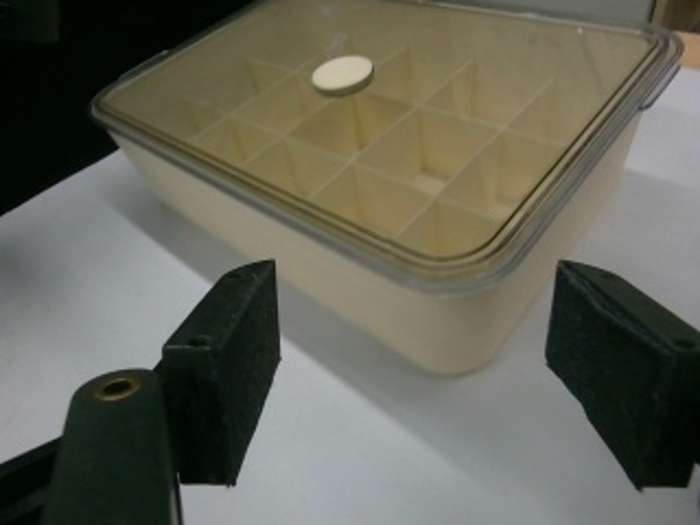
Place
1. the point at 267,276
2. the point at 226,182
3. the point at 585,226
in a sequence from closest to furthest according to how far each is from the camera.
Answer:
the point at 267,276
the point at 226,182
the point at 585,226

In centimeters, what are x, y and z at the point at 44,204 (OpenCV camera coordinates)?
(-24.3, -4.6, 39.0)

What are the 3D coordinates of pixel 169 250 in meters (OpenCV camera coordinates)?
(-0.119, -0.008, 0.320)

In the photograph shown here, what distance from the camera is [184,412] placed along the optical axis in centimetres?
7.1

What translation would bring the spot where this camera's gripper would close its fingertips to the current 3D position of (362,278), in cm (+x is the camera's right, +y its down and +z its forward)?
(-0.9, 0.0, 8.6)

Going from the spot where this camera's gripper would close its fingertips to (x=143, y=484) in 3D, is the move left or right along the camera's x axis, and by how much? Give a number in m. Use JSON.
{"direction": "left", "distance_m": 0.037}

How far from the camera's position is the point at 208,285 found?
0.952 ft

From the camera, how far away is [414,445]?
201 mm

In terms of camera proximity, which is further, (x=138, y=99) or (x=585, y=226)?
(x=138, y=99)

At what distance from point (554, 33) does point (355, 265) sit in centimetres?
19.2

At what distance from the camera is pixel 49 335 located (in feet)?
0.953

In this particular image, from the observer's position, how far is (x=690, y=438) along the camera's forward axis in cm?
6.7

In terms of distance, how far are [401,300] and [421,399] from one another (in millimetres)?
56

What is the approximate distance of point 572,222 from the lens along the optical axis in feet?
0.716

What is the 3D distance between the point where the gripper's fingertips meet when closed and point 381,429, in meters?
0.118

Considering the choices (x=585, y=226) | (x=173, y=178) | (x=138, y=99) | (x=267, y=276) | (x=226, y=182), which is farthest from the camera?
(x=138, y=99)

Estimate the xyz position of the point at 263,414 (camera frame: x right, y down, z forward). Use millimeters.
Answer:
(-40, 72, 226)

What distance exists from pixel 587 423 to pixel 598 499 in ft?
0.098

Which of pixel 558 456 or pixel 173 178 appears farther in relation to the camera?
pixel 173 178

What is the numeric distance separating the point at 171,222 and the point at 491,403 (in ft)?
0.812

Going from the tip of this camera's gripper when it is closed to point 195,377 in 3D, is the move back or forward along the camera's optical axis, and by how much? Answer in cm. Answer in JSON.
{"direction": "back", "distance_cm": 4.3}

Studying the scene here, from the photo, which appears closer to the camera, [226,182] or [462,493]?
[462,493]

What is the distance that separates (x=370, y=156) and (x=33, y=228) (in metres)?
0.273

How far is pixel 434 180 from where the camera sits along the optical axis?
308 mm

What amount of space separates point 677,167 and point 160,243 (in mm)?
333

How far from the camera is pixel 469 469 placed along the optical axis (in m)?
0.190

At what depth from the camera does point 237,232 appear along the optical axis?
10.70 inches
